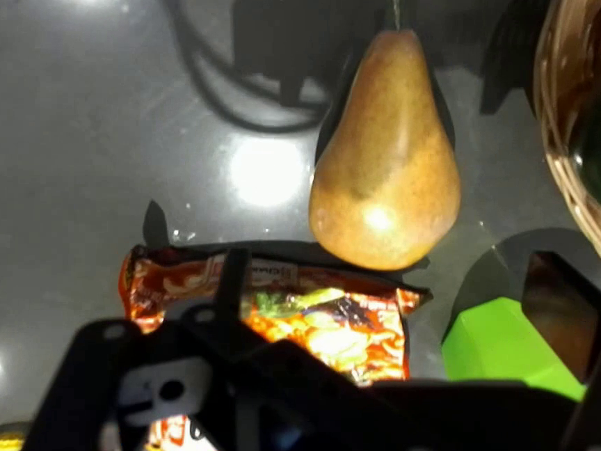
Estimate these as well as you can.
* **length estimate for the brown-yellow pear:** 8.3 cm
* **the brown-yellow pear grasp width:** 5.9 cm
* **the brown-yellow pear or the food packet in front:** the brown-yellow pear
